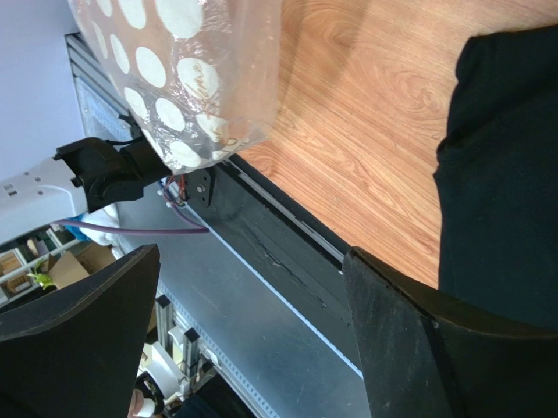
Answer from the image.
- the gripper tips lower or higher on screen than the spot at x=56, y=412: higher
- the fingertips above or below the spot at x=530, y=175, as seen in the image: below
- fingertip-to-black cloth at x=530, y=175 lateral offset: right by 6.4 inches
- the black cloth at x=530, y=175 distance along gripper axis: 2.7 inches
